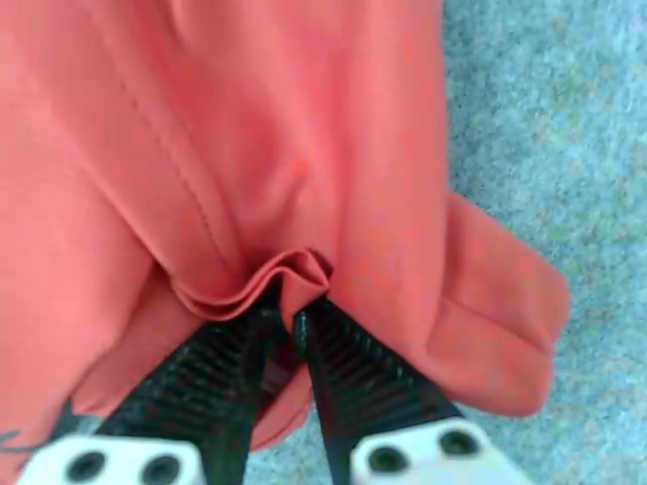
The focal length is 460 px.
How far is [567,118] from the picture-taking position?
0.122 metres

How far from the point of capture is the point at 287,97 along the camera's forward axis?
0.366ft

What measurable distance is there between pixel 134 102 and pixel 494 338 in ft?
0.368

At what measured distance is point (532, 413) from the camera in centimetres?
13.5

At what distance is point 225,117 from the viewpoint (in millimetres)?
113

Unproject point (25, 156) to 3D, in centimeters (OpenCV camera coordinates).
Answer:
(-6.8, -1.9, 10.7)

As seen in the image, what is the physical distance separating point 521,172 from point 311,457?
0.101 metres

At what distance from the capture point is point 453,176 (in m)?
0.123

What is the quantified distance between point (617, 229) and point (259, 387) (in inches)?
4.29

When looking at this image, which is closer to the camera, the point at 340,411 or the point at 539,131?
the point at 340,411

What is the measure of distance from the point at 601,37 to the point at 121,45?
0.117 meters

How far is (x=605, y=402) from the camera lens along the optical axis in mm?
147

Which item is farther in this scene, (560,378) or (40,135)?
(560,378)

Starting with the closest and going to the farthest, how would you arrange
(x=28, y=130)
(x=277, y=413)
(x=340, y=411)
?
(x=340, y=411), (x=28, y=130), (x=277, y=413)

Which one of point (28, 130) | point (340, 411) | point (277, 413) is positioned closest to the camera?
point (340, 411)

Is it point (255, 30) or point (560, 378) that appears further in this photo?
point (560, 378)

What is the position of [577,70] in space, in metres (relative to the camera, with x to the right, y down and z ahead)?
(0.067, -0.043, 0.119)

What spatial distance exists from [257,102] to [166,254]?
0.044 meters

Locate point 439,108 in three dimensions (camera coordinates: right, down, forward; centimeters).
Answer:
(2.9, -3.1, 11.0)

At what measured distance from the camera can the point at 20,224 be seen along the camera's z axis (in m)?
0.111

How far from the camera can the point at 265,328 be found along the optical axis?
11.2 centimetres

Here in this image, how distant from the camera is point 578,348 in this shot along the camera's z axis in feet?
0.461

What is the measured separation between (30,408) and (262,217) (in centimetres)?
7.8
